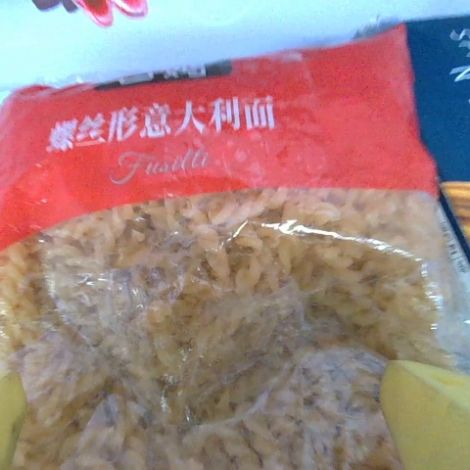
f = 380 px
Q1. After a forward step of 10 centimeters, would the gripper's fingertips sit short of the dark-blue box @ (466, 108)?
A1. no

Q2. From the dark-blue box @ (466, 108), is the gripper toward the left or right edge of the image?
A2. left

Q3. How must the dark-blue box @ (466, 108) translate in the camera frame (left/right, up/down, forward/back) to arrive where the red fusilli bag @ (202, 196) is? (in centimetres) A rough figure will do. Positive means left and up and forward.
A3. [+10, -4, -3]

